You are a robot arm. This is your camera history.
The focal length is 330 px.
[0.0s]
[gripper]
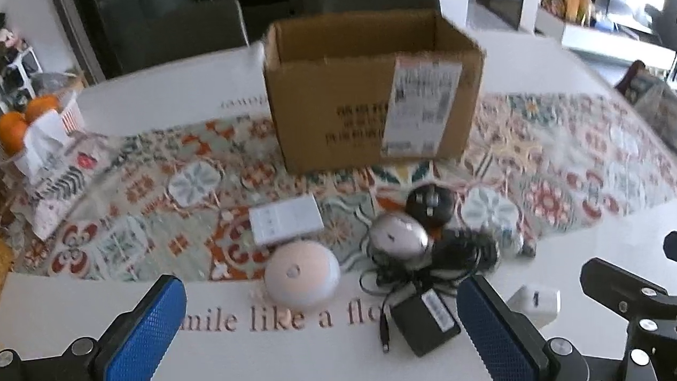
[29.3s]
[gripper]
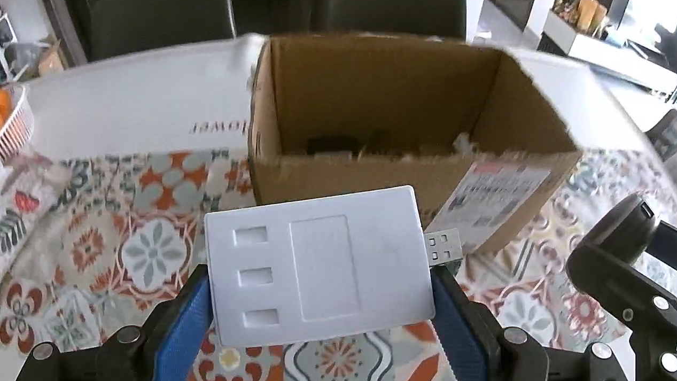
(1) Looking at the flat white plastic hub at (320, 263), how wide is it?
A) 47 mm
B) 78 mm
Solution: A
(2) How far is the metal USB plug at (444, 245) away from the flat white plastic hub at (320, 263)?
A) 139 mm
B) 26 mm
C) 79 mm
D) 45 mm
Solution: D
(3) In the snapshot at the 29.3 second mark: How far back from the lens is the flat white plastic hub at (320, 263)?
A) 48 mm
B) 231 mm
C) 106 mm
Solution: C
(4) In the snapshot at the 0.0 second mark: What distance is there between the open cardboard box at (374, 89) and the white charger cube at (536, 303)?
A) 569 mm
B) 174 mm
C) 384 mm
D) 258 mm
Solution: D
